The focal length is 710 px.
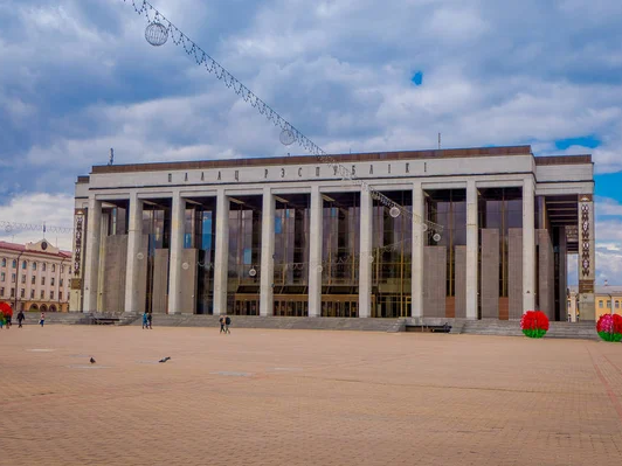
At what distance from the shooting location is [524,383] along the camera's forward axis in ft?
60.1

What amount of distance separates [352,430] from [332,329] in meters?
54.0

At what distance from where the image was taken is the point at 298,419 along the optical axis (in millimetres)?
11426

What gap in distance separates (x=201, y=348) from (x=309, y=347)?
552cm

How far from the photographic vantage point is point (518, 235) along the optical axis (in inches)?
2730

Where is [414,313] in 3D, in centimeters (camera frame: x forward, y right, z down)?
(7048, 1020, 796)

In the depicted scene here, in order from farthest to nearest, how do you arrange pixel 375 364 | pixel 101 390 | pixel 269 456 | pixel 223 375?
1. pixel 375 364
2. pixel 223 375
3. pixel 101 390
4. pixel 269 456

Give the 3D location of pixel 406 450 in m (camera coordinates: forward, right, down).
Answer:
(9.12, 1.22, 2.78)

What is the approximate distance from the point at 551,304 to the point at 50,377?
69398mm

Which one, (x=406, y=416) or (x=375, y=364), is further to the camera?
(x=375, y=364)

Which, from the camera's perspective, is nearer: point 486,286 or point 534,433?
point 534,433

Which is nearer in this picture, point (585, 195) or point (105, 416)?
point (105, 416)

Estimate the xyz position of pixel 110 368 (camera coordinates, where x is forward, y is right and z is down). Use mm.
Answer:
(19564, -5500, 3720)

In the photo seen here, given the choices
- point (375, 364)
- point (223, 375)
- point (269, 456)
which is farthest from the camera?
point (375, 364)

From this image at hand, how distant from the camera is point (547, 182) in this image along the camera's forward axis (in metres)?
71.2

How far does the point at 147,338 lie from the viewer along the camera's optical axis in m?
40.9

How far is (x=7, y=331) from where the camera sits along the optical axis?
1936 inches

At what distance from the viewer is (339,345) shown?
36.4 m

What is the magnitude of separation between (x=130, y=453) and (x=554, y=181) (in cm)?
6831

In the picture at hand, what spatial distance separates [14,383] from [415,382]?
9334 mm

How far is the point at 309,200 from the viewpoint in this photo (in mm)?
79691

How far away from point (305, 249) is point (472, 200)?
63.2 ft

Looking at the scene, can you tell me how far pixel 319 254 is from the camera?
7475 cm
